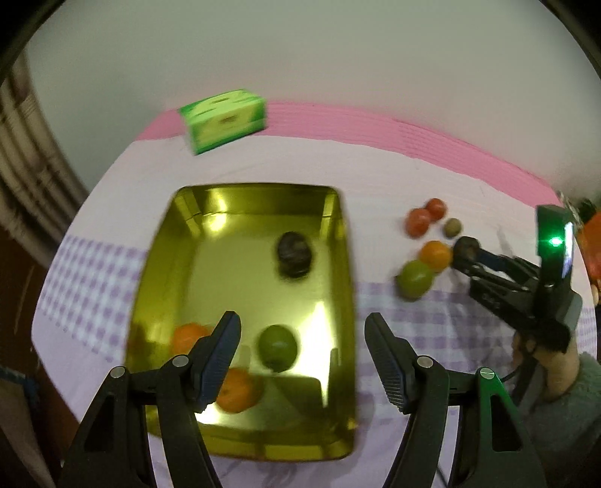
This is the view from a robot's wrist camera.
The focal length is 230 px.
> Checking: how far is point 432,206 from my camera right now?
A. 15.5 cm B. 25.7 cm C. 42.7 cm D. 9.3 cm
B
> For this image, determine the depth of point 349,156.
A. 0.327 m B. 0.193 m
A
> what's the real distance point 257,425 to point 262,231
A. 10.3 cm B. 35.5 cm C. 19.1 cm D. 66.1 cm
C
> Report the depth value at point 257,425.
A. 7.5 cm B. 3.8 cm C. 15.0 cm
C
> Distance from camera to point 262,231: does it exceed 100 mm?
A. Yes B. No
A
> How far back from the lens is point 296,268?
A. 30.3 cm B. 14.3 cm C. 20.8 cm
C
